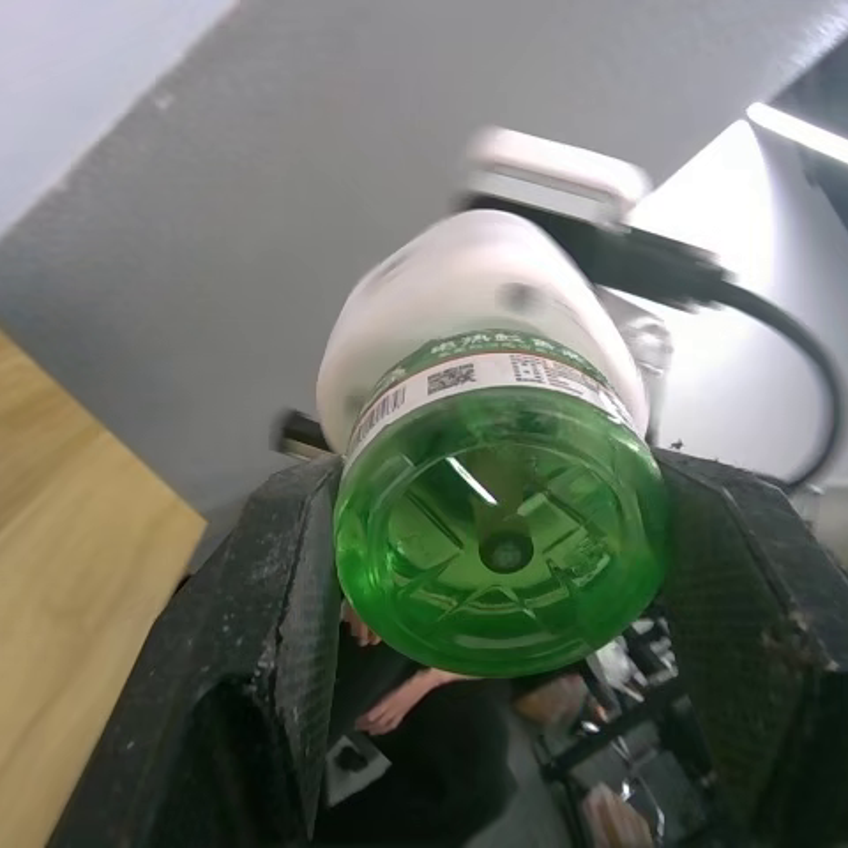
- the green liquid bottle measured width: 4.0 centimetres
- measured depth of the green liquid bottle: 8.8 centimetres
